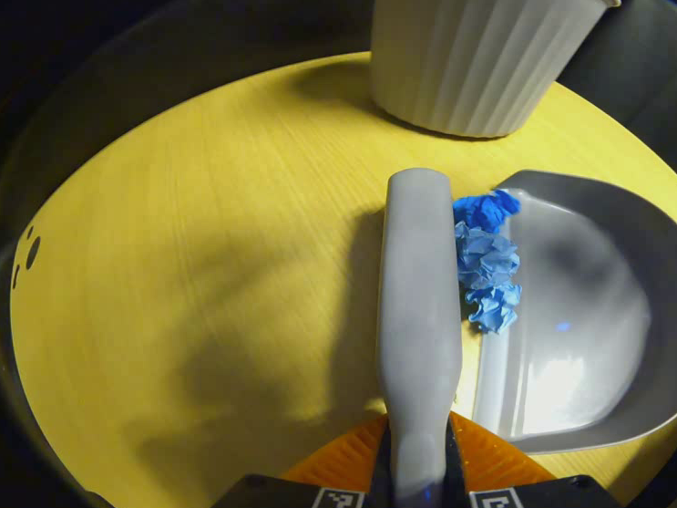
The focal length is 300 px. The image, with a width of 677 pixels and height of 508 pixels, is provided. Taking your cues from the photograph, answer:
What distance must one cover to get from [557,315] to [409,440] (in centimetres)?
15.4

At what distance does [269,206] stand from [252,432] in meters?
0.192

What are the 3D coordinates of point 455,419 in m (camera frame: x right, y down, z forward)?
(0.050, 0.087, 0.107)

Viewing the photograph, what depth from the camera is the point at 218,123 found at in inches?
12.70

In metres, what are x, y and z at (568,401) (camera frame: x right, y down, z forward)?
(0.151, 0.115, 0.128)

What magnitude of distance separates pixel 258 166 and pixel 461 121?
7.84 inches

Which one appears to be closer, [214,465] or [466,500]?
[466,500]

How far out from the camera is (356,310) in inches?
7.35

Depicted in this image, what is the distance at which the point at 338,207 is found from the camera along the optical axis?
0.229m

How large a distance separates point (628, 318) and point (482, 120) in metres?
0.247

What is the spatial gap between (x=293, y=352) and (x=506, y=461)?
0.467 ft

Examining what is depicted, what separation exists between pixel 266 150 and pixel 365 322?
21.6cm

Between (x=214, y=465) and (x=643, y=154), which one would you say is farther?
(x=643, y=154)

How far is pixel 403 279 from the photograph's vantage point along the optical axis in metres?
0.131

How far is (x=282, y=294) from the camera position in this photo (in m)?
0.199

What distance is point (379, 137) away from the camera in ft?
0.887

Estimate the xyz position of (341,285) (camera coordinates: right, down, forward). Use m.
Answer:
(0.002, 0.024, 0.197)

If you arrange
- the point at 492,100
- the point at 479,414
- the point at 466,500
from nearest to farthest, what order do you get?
1. the point at 466,500
2. the point at 479,414
3. the point at 492,100

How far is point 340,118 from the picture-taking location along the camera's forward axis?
29.4cm

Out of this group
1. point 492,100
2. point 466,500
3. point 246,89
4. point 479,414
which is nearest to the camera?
point 466,500

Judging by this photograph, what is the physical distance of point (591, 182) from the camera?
6.50 inches

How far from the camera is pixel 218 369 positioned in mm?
178
